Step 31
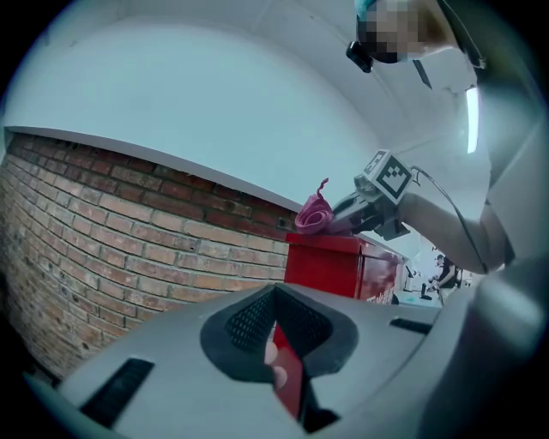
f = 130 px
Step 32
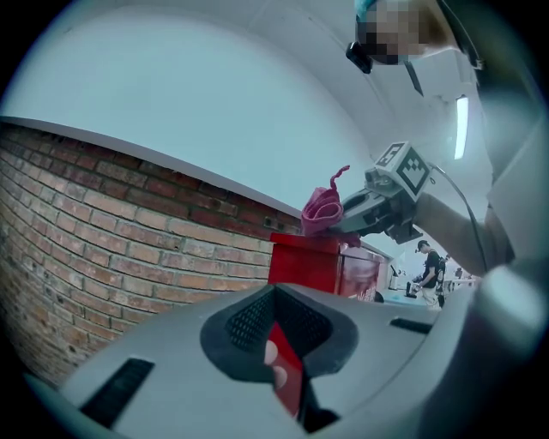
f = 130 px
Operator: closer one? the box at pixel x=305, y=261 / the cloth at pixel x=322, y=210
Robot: The cloth
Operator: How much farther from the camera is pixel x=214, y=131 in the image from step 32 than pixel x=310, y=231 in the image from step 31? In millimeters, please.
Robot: 115 millimeters
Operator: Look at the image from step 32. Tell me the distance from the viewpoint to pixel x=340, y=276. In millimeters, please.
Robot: Approx. 189 millimeters
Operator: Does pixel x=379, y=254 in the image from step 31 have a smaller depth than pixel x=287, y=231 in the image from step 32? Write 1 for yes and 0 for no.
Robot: 1
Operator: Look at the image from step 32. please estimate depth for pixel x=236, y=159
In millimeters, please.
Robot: Approx. 394 millimeters
